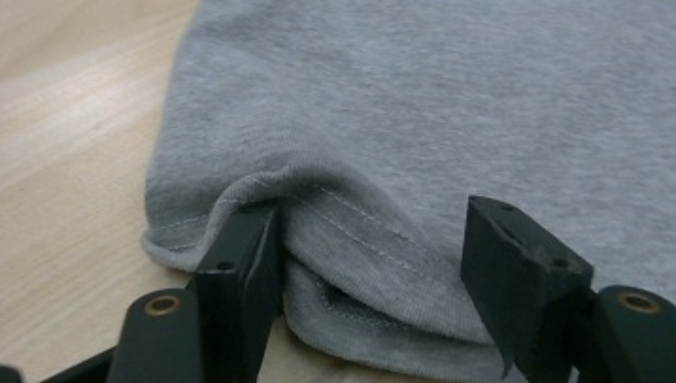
Operator: Nearer to camera: the hem at pixel (355, 257), or pixel (573, 123)?
Robot: the hem at pixel (355, 257)
Operator: Nearer to camera: pixel (440, 240), or pixel (274, 85)?
Robot: pixel (440, 240)
Operator: Nearer to camera: pixel (388, 255), or pixel (210, 31)?
Robot: pixel (388, 255)
Operator: Nearer to camera: pixel (68, 185), or pixel (135, 91)?
Robot: pixel (68, 185)
Operator: Say how far the hem at pixel (355, 257) is from pixel (440, 240). Report lengths in millimetres. No need to be exact.
Robot: 21 millimetres
Operator: How distant is pixel (210, 31) from pixel (274, 85) in millimetres? No need to be exact.
Robot: 42 millimetres
